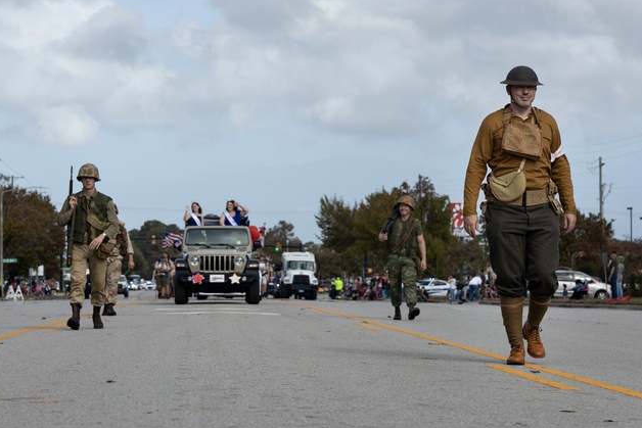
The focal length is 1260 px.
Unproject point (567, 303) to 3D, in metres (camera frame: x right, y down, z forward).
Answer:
(8.55, 3.11, 43.86)

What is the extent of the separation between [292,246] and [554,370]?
3784 centimetres

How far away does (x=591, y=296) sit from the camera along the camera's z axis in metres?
62.2

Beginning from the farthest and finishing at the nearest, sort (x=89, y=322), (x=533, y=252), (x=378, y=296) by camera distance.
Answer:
(x=378, y=296) → (x=89, y=322) → (x=533, y=252)

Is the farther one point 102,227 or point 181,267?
point 181,267

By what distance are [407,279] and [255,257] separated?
13.3 m

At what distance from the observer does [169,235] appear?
3422 centimetres

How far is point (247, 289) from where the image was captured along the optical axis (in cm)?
3177

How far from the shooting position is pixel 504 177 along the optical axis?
10266 mm

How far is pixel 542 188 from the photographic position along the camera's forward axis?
404 inches

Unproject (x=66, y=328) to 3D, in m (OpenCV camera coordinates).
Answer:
(-3.40, 1.53, 16.79)

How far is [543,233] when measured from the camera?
1019cm

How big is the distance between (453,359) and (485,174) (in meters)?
1.71

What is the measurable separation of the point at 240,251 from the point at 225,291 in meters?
1.14

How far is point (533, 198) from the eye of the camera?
1023 centimetres

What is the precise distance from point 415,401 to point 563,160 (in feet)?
11.9

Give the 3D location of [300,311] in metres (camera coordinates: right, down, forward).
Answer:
(-0.43, 1.99, 25.82)

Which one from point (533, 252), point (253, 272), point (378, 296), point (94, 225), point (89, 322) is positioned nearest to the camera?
point (533, 252)

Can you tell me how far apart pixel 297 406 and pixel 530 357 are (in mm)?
4398

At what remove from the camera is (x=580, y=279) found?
60.5 metres

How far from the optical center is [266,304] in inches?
1277

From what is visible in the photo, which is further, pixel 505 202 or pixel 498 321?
pixel 498 321

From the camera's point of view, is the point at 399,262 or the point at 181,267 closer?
the point at 399,262
